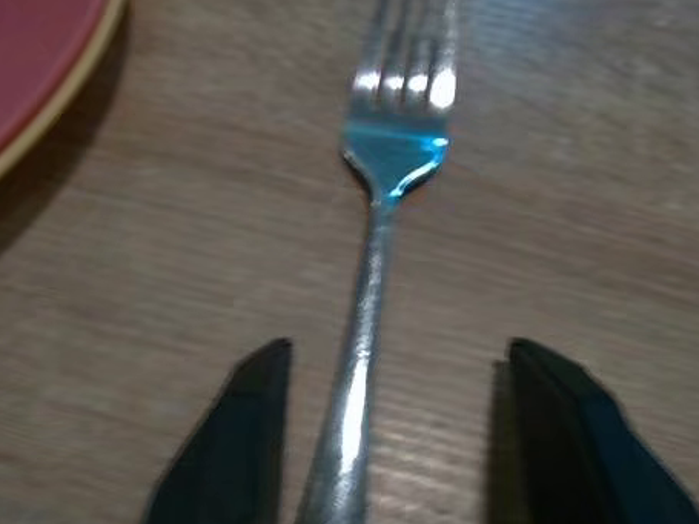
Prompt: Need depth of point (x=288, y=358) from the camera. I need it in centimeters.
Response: 9.5 centimeters.

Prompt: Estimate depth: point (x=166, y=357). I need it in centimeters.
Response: 11.3 centimeters.

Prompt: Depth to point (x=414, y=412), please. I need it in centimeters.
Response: 11.0 centimeters.

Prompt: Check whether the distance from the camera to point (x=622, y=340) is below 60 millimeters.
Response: No.

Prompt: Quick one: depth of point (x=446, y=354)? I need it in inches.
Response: 4.6 inches.

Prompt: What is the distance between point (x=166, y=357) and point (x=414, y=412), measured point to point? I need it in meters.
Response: 0.046 meters.

